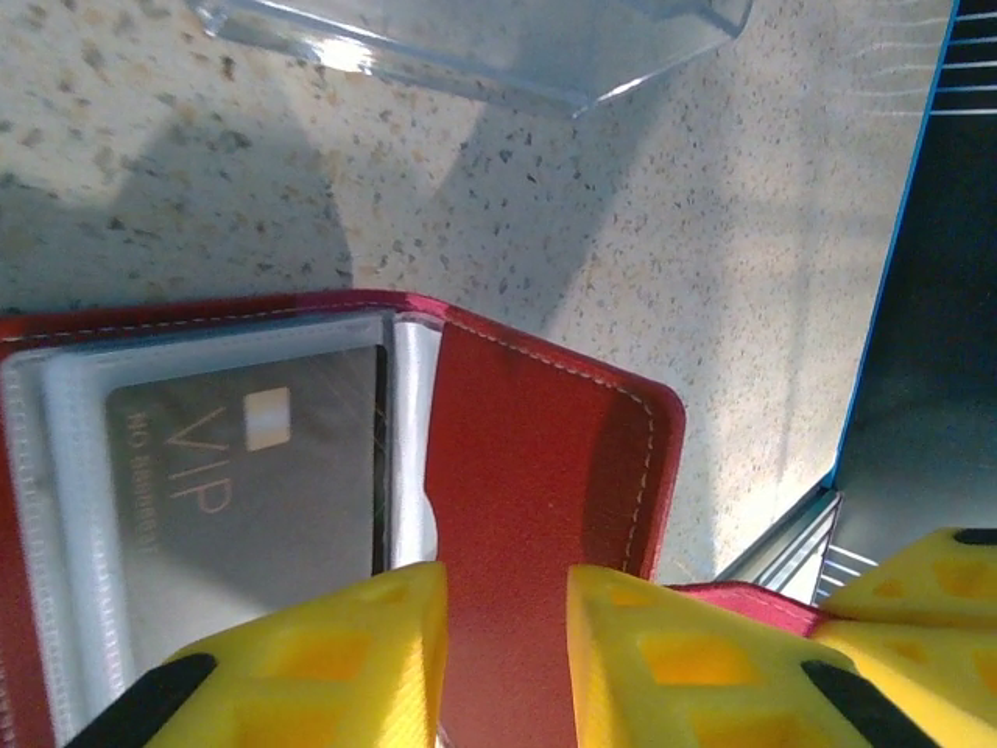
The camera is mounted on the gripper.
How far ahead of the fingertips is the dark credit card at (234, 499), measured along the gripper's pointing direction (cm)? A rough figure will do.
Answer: 2 centimeters
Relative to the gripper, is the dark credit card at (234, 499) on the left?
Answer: Yep
